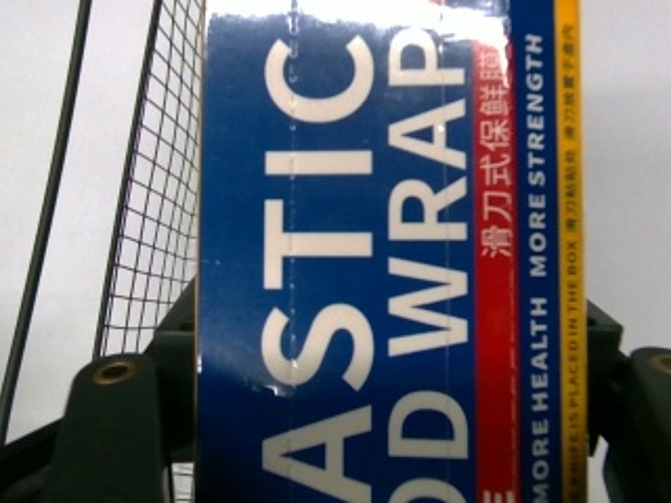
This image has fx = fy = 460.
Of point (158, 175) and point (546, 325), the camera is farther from point (158, 175).
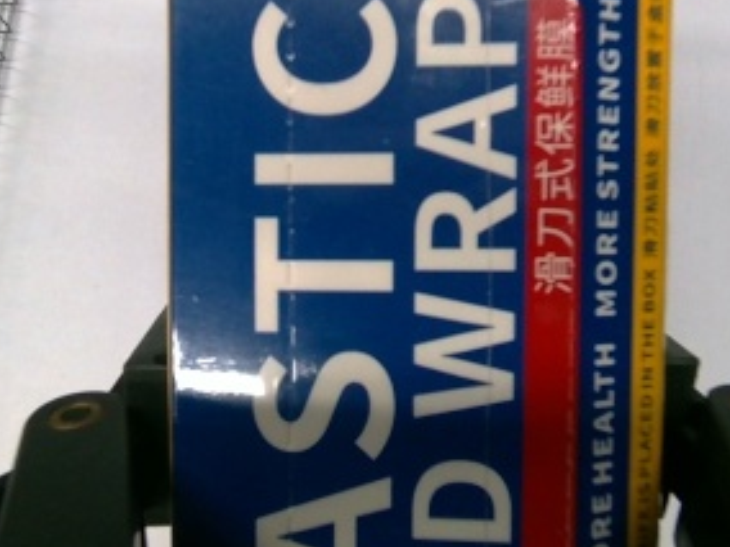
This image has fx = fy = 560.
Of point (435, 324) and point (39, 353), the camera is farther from point (39, 353).
